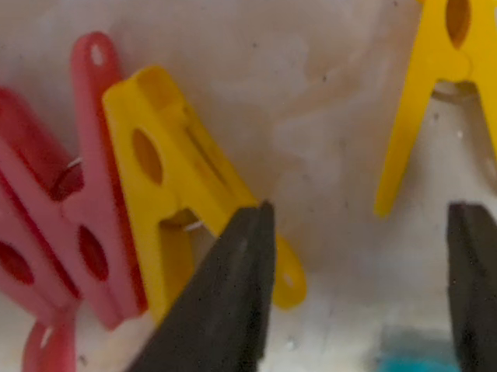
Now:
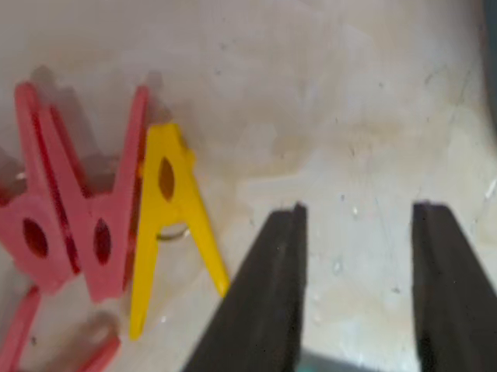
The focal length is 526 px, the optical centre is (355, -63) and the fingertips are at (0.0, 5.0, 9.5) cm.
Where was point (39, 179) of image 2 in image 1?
out of view
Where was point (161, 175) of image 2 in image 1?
[139, 153]
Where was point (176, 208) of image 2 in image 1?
[171, 192]
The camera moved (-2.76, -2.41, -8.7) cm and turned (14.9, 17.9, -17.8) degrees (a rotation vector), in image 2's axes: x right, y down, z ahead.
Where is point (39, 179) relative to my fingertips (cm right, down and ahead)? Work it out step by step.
Same point in image 1: out of view, so can't triangulate
Depth ≈ 15.6 cm
Right of the camera ≈ -9.4 cm
Down from the camera ≈ 6.8 cm
Offset = (right, down, depth) − fingertips = (-9.4, 6.8, 15.6) − (0.0, 5.0, 9.5) = (-9.4, 1.8, 6.1) cm
If I closed now, would that point be between the fingertips? no
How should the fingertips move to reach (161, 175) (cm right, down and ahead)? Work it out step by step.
Same point in image 1: (139, 153)
Lens distortion: small
With the camera's turn undone = (139, 153) rotated by (-14.9, -17.9, 17.8) degrees = (-266, 272)
Disparity in x = -266 − 161 = -427 px
Pixels from centre = -266 − 355 = -621 px
Depth = (focal length × move right − pixels from centre × move ahead) / disparity = (526 × (-2.76) − (-621) × (-8.7)) / (-427) = (-1451.76 − 5402.7) / (-427) = -6854.46 / (-427) = 16.1 cm
Right of the camera ≈ -5.9 cm
Down from the camera ≈ 6.8 cm
Offset = (right, down, depth) − fingertips = (-5.9, 6.8, 16.1) − (0.0, 5.0, 9.5) = (-5.9, 1.8, 6.6) cm
If I closed now, would that point be between the fingertips? no
